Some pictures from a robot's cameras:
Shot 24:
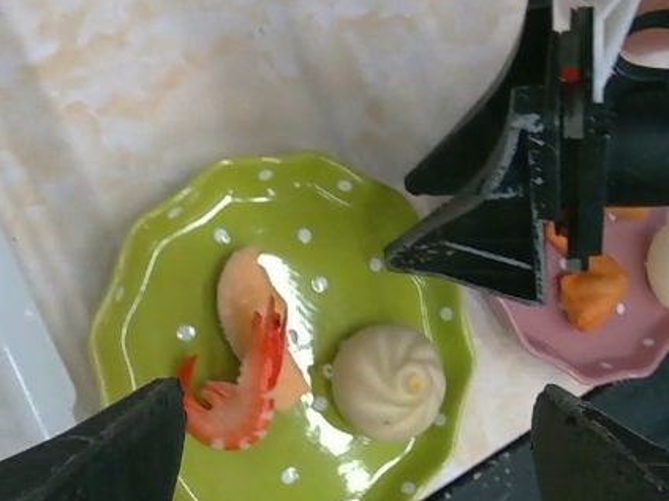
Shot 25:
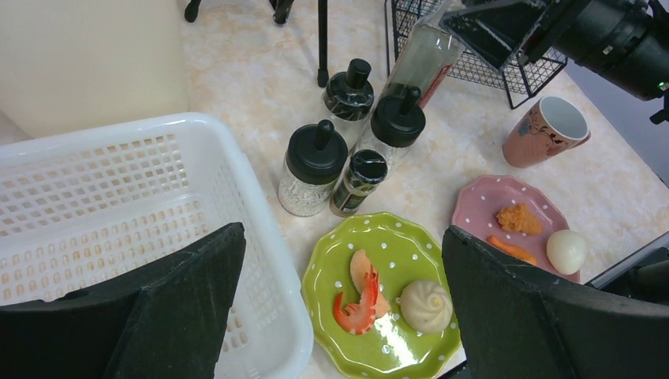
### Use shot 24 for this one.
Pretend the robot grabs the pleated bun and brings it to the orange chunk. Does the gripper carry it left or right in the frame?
right

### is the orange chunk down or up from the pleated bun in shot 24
up

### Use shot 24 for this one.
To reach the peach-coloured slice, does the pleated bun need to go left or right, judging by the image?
left

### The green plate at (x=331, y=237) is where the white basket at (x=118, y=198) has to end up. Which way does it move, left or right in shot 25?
right

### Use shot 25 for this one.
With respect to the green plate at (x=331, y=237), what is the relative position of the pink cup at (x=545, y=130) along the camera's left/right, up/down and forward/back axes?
right: 29.8 cm, up: 13.9 cm, forward: 6.9 cm

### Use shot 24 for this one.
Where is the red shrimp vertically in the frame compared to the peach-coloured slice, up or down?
down

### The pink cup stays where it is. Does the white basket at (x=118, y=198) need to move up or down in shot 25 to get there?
up

